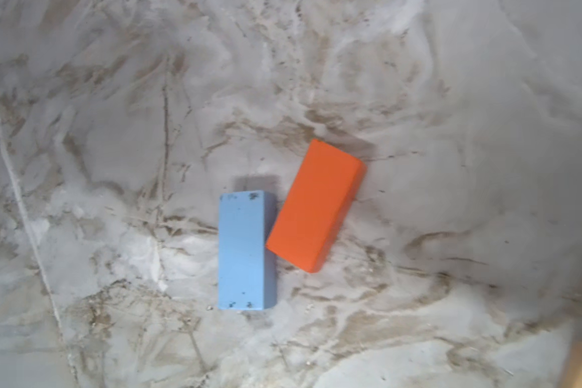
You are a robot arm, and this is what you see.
How long is the light blue block at <246, 249> in actual size? -> around 6.0cm
What's the spatial distance between the orange block at <315, 206> and the light blue block at <246, 249>? -> around 4.5cm
